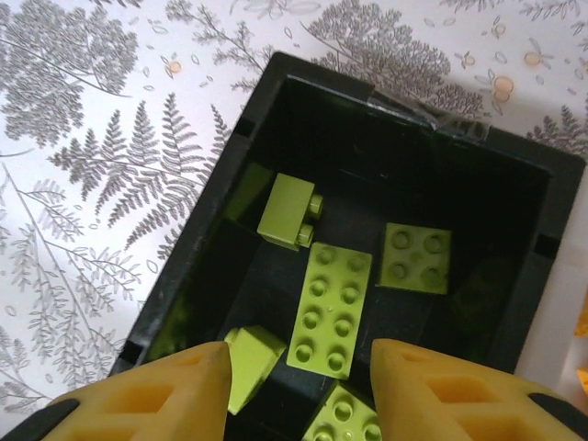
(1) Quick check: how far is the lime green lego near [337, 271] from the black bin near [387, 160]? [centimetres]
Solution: Approximately 6 centimetres.
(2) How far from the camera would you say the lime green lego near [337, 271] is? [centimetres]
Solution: The depth is 18 centimetres.
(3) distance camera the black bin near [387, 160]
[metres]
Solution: It's about 0.17 metres away.
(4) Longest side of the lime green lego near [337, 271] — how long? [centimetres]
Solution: Around 6 centimetres, longest side.
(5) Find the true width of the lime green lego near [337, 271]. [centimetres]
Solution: Around 3 centimetres, I'd say.
